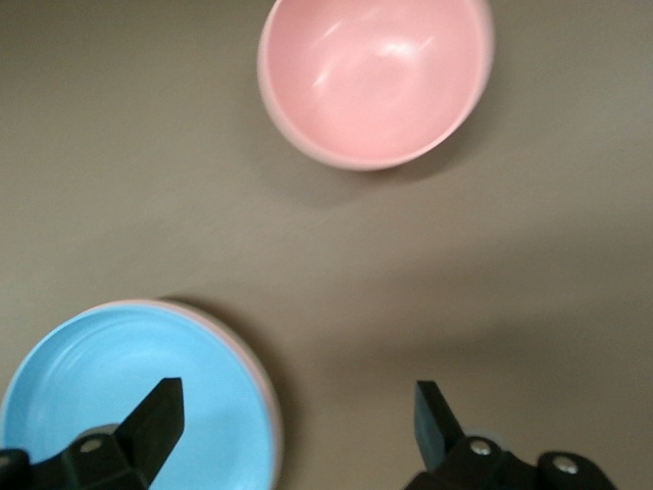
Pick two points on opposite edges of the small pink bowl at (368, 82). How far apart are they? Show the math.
True span ≈ 13.6 cm
Edges: (259, 85), (485, 85)
Span in the image = 485 − 259 = 226 px
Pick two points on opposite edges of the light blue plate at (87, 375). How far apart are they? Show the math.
True span ≈ 19.9 cm
Edges: (23, 363), (280, 424)
Span in the image = √((280 − 23)² + (424 − 363)²) = 264 px
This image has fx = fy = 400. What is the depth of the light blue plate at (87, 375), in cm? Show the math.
Distance from the camera = focal length × true span ÷ span in the image = 400 × 19.9 ÷ 264 = 30.2 cm
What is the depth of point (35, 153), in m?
0.329
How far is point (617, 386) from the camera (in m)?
0.268
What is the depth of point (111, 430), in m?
0.312
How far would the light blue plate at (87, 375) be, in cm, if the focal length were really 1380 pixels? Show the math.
Distance from the camera = focal length × true span ÷ span in the image = 1380 × 19.9 ÷ 264 = 104.0 cm
